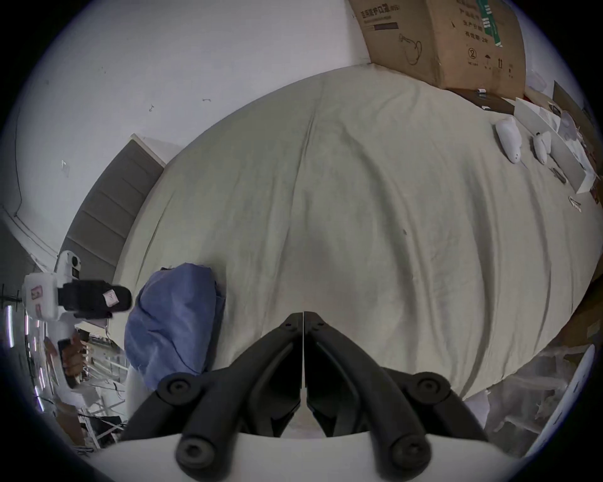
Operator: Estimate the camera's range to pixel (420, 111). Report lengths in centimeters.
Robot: Around 24.0 cm.
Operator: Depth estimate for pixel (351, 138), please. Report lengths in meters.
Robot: It's 0.259 m away.
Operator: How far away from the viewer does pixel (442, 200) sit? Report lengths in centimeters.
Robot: 15.6 cm.
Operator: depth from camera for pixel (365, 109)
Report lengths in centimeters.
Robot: That's 29.8 cm.
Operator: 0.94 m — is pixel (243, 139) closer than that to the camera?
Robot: yes
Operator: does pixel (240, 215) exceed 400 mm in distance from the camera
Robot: no
